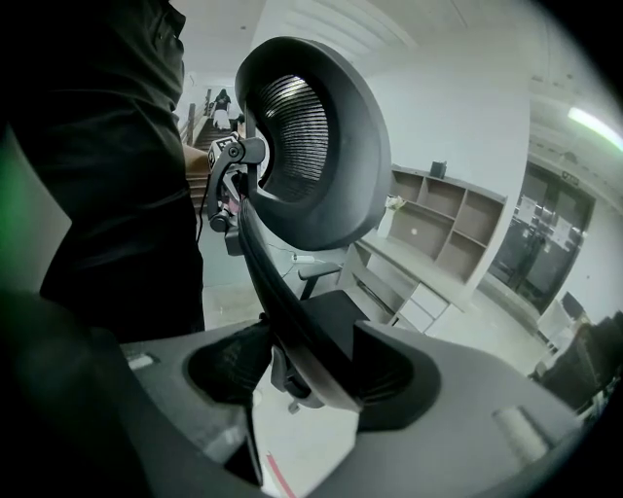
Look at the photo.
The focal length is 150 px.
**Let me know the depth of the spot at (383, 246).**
The spot at (383, 246) sits about 42.3 inches away.

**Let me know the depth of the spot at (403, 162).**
The spot at (403, 162) sits about 45.6 inches away.

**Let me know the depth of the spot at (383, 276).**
The spot at (383, 276) sits about 55.0 inches away.

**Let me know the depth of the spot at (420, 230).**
The spot at (420, 230) sits about 43.2 inches away.

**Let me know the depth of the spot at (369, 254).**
The spot at (369, 254) sits about 60.4 inches away.

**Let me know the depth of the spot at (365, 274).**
The spot at (365, 274) sits about 59.4 inches away.

